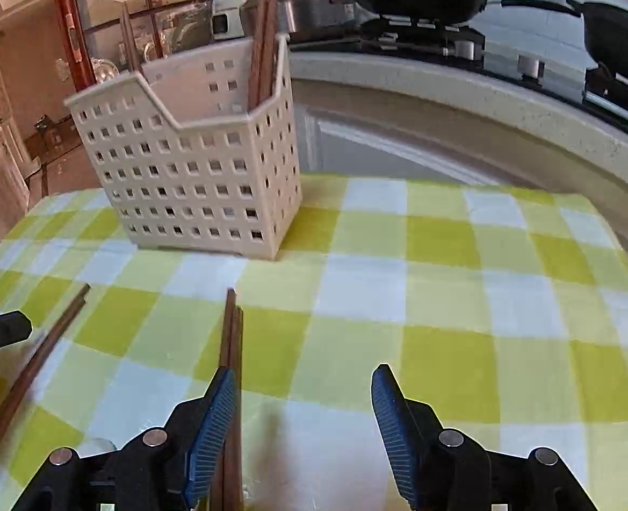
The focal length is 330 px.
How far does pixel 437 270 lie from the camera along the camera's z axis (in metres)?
0.219

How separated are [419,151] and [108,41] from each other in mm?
4619

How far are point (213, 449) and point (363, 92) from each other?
1.630ft

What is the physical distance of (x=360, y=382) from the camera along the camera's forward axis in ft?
0.531

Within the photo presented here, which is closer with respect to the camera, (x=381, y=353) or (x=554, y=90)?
(x=381, y=353)

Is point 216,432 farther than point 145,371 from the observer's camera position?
No

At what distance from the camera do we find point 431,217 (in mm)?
267

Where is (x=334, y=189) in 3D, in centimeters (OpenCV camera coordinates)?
(2.0, -6.3, 31.0)

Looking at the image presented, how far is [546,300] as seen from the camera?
7.47 inches

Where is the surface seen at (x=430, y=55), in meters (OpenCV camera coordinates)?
(0.203, -0.356, 0.479)

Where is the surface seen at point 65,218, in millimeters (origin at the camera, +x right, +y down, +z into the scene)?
(-327, -60, 348)

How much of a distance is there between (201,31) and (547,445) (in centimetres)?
172.2

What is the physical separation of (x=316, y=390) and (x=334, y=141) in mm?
501

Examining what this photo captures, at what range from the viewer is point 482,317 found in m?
0.185

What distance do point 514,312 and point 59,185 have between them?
12.124ft

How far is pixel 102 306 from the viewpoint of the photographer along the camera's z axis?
0.719ft

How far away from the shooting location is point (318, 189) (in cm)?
31.1

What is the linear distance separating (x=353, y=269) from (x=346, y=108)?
0.381 meters

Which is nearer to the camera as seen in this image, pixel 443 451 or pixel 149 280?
pixel 443 451

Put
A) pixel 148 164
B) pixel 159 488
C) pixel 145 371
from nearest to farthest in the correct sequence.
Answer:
pixel 159 488, pixel 145 371, pixel 148 164

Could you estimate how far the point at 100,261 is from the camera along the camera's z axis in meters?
0.263

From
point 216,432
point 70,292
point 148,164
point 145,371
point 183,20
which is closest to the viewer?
point 216,432

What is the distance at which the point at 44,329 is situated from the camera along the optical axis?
8.05 inches
